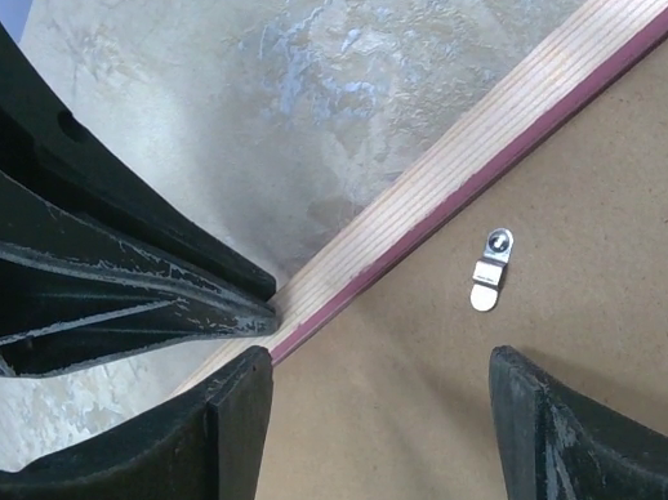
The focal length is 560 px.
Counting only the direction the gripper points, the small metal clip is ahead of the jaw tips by 1 in.
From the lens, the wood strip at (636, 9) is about 5 in away.
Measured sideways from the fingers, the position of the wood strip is 2 in right.
